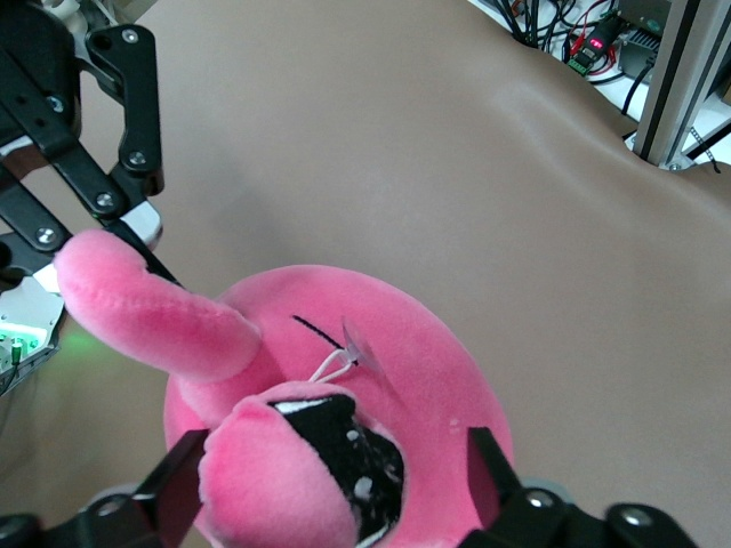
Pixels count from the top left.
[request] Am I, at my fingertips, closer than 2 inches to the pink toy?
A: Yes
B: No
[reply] A
